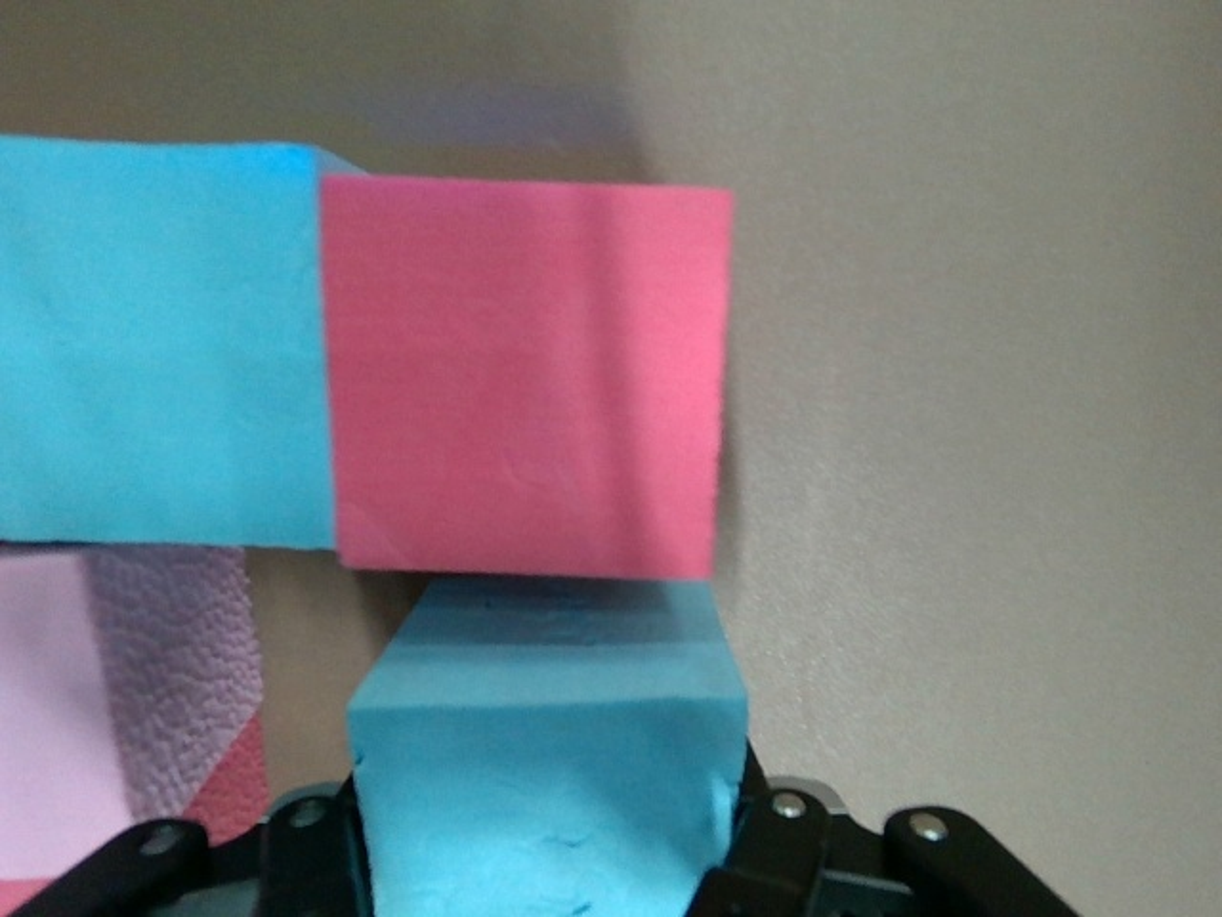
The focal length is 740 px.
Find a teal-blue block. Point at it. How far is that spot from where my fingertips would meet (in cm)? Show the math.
Where the fingertips would meet: pixel (566, 730), depth ≈ 16.4 cm
Teal-blue block: pixel (548, 726), depth ≈ 10.8 cm
Forward = object depth - fingertip depth = 10.8 - 16.4 = -5.6 cm
Right of the fingertips ≈ 0.1 cm
Down from the fingertips ≈ -2.1 cm
Total distance = √(forward² + right² + down²) = √((-5.6)² + 0.1² + (-2.1)²) = 6.0 cm
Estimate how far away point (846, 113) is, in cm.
15.9
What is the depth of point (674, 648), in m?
0.12
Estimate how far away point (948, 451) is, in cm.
17.5
